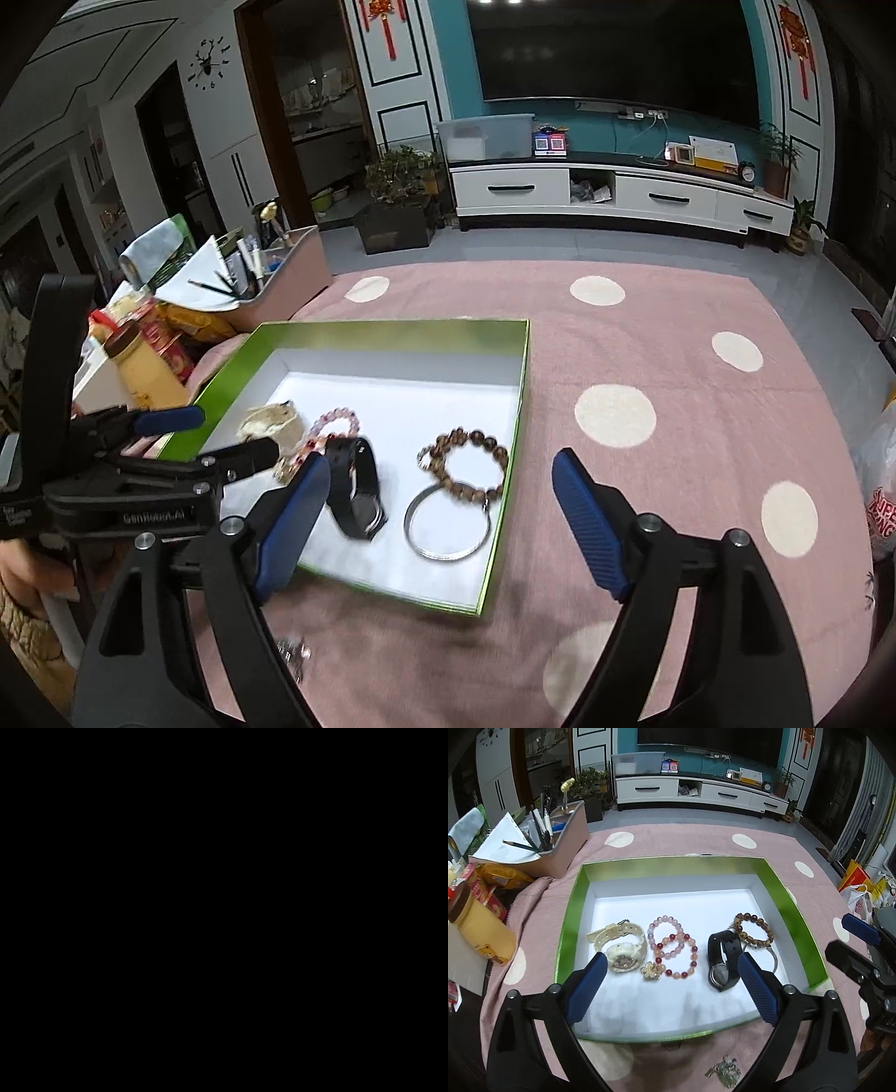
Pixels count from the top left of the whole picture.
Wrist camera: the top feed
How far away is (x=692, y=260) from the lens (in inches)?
49.49

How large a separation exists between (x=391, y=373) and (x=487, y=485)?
0.478 feet

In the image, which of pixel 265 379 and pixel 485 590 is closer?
pixel 485 590

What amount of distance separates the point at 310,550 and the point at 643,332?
37.6 centimetres

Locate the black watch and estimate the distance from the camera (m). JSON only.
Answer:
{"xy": [357, 488], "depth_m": 0.208}

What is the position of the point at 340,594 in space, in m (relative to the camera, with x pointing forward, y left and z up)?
(0.186, 0.069, -0.156)

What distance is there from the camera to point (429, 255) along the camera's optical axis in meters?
1.634

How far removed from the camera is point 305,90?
2.832 metres

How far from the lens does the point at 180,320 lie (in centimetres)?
37.6

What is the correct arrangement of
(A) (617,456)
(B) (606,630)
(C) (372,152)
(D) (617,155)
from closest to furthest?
(B) (606,630)
(A) (617,456)
(D) (617,155)
(C) (372,152)

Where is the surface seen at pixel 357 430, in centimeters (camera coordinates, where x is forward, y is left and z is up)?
(29.5, 7.5, -5.9)

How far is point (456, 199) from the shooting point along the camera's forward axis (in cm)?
167.8

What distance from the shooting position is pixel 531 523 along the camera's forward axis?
0.686ft

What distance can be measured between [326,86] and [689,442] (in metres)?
4.433

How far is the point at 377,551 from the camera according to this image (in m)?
0.208

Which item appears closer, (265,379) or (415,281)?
(265,379)

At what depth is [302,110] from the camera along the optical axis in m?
2.966

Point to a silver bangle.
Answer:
(448, 520)

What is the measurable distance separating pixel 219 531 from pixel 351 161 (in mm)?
3939
